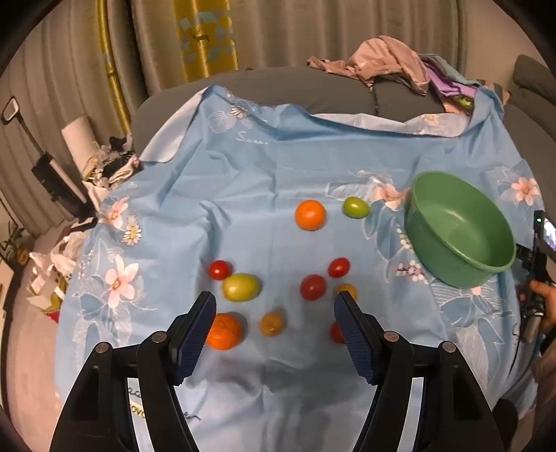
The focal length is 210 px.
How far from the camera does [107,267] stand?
11.48 inches

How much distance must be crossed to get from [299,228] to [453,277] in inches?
9.50

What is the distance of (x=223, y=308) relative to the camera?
0.822 ft

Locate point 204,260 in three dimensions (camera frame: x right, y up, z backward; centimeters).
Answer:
(-9.7, -3.0, -27.2)

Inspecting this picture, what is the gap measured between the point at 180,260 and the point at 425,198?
1.369 feet

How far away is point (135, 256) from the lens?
0.308m

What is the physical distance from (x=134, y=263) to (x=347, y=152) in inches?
20.09

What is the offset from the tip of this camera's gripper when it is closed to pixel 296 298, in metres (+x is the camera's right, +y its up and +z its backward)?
(0.024, -0.038, -0.124)

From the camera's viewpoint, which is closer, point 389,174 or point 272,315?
point 272,315

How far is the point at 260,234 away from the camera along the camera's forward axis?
32.8 centimetres

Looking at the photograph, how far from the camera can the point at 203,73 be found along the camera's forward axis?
0.715 m

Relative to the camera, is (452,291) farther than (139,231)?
No

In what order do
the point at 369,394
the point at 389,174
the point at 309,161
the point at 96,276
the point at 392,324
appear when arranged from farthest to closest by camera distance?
the point at 309,161, the point at 389,174, the point at 96,276, the point at 392,324, the point at 369,394

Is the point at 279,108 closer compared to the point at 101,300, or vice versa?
the point at 101,300

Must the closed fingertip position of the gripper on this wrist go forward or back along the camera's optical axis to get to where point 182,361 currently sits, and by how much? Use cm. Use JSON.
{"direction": "back", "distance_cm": 6.6}

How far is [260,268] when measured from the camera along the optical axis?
0.944 ft

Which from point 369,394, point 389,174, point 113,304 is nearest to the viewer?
point 369,394

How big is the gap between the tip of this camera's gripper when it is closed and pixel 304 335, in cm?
12.1

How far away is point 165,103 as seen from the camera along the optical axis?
1.624ft

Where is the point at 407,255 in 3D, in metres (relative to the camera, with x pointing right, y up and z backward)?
(0.168, -0.022, -0.240)

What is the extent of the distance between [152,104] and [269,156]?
1.476 ft

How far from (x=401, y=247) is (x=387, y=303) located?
3.03 inches

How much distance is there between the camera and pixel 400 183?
14.86 inches

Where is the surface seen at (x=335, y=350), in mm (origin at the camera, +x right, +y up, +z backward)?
(63, -122, -204)

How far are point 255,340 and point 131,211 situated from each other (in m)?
0.345

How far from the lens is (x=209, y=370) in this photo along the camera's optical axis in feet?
0.629

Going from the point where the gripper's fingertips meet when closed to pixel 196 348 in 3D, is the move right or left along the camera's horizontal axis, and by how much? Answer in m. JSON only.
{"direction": "left", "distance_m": 0.036}
